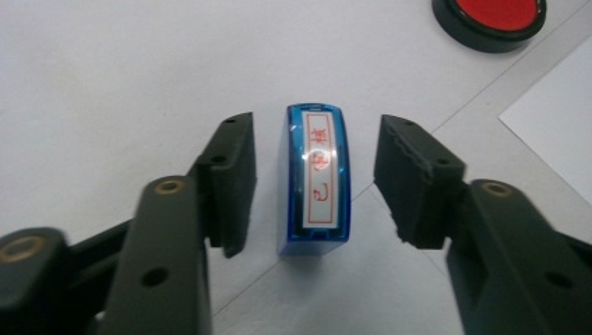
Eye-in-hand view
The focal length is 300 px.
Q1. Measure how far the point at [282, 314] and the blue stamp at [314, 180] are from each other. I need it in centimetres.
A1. 7.1

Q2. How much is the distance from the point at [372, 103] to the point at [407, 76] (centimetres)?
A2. 3.1

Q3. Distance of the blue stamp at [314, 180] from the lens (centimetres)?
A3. 9.1

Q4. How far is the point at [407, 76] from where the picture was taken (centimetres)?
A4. 17.8

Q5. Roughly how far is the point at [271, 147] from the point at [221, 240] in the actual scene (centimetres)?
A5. 7.7

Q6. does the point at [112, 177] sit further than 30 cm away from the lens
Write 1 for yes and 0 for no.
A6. 0

